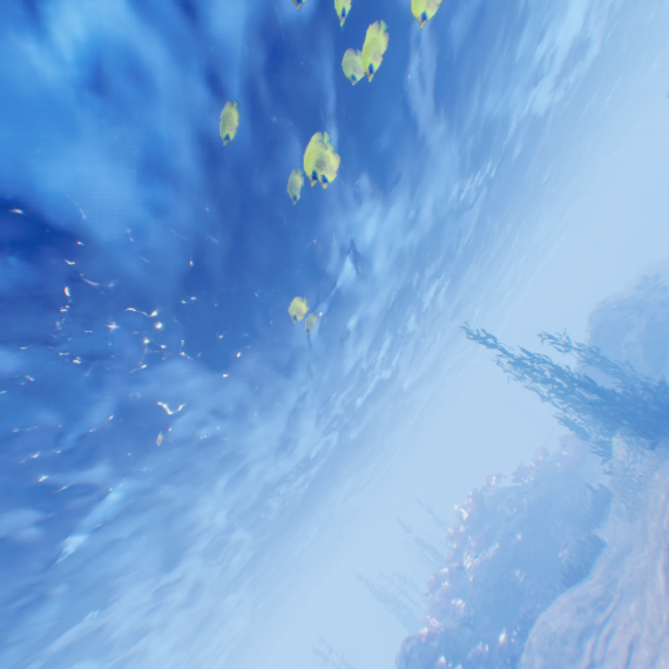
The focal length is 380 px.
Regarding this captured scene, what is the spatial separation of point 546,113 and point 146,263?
2410cm

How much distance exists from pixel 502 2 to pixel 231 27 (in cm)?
1095

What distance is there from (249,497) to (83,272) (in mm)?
15039

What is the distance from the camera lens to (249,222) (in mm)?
9183

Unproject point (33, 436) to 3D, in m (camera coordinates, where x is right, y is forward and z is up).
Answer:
(-6.32, 7.90, -2.12)

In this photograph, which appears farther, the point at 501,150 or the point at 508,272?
the point at 508,272

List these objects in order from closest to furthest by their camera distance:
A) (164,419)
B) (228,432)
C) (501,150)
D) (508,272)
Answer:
(164,419)
(228,432)
(501,150)
(508,272)

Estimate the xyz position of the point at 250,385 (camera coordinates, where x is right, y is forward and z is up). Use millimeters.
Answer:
(-2964, 13263, -1789)

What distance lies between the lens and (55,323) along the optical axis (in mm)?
6971

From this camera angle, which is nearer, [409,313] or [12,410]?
[12,410]

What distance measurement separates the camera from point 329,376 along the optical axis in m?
18.2

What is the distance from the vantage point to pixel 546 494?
69.0 ft

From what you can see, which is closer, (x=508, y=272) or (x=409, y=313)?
(x=409, y=313)

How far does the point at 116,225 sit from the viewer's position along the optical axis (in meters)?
6.84

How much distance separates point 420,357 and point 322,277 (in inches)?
759

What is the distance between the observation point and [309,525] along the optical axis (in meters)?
32.4

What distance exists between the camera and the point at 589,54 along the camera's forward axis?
71.5ft

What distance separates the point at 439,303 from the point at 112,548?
2196cm

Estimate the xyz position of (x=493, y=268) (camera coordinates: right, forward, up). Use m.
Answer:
(14.03, 33.11, 5.88)

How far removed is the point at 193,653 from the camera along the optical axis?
26316 mm

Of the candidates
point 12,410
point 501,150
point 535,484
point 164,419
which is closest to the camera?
point 12,410

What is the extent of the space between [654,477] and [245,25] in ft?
50.0

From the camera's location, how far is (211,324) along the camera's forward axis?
33.2ft
